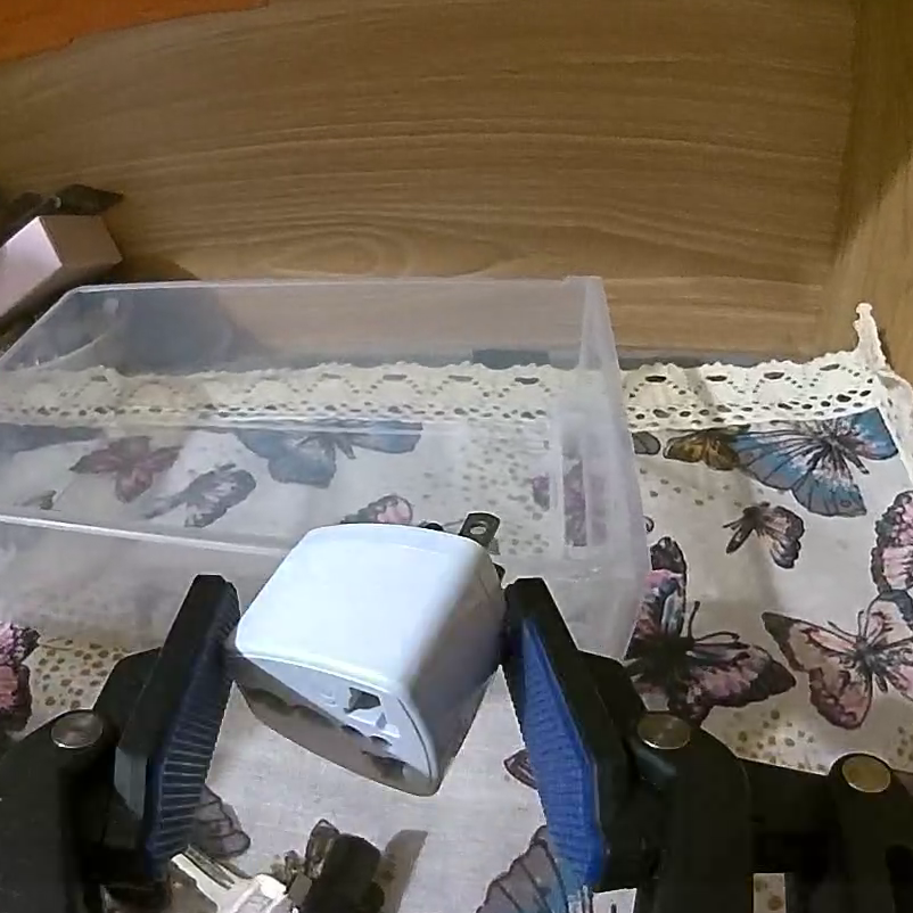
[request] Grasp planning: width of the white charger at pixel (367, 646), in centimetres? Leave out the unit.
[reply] 3.8
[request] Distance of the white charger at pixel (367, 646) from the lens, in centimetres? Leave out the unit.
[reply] 9.3
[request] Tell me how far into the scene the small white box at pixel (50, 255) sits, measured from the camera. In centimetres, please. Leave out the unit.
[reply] 34.2
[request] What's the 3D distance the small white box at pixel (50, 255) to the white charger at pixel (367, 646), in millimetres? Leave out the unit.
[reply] 324
